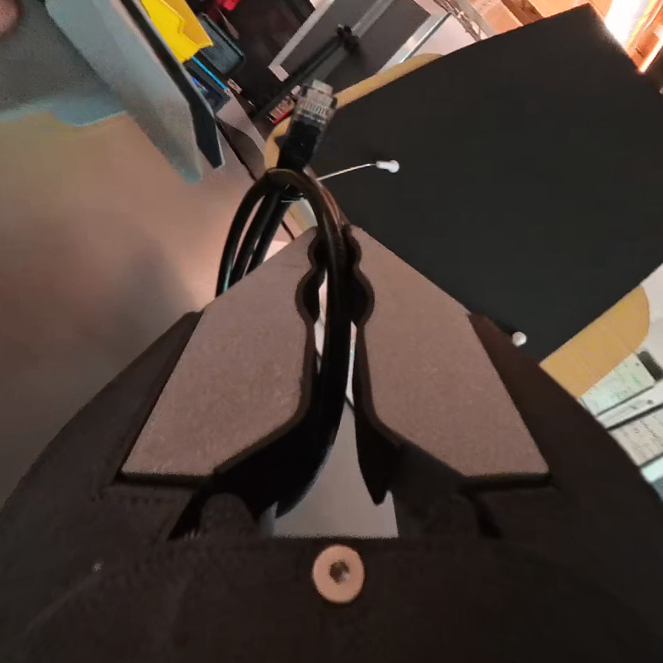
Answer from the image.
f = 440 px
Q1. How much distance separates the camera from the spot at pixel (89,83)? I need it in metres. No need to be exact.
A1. 0.13 m

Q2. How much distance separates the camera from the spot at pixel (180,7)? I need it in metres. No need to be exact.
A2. 0.35 m

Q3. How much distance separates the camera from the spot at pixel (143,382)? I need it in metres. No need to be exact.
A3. 0.08 m

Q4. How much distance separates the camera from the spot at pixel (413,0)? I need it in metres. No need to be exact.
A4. 0.74 m

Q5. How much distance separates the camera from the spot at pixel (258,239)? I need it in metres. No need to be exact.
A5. 0.15 m

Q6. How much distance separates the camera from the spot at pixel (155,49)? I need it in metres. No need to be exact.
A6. 0.17 m

